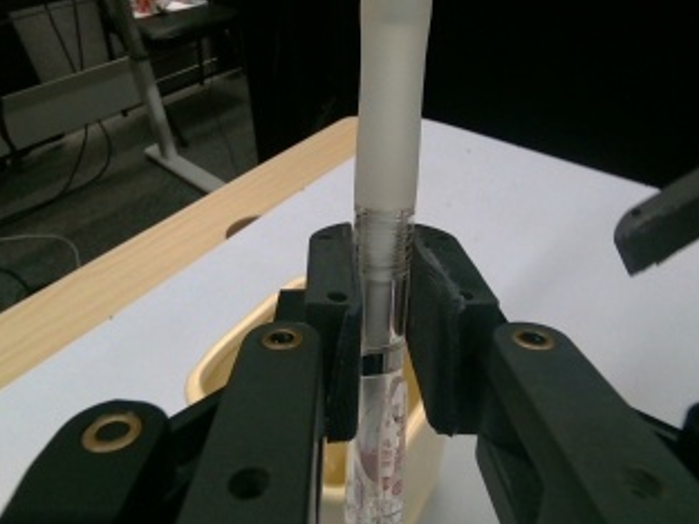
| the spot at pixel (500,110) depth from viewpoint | 767 mm |
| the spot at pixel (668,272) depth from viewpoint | 368 mm |
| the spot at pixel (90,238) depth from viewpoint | 1354 mm |
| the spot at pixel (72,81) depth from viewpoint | 1556 mm |
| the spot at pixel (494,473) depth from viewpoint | 77 mm |
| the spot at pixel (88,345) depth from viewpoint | 330 mm |
